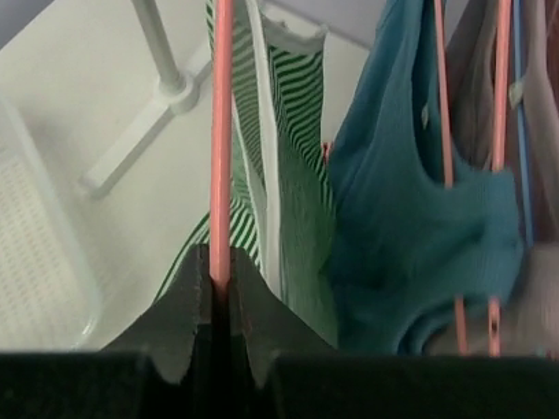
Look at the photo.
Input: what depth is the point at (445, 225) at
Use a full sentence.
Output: The distance from the camera to the point at (445, 225) is 27 cm.
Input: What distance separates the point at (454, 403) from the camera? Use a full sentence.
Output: Seen from the camera, the point at (454, 403) lies at a depth of 3 cm.
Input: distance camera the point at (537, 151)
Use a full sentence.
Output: Measured from the camera, the point at (537, 151) is 27 cm away.
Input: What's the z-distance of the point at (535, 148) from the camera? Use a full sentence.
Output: Measured from the camera, the point at (535, 148) is 28 cm away.
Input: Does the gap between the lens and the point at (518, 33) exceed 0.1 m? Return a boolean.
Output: true
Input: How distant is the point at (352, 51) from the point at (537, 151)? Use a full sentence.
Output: Measured in 3D, the distance from the point at (537, 151) to the point at (352, 51) is 49 cm.
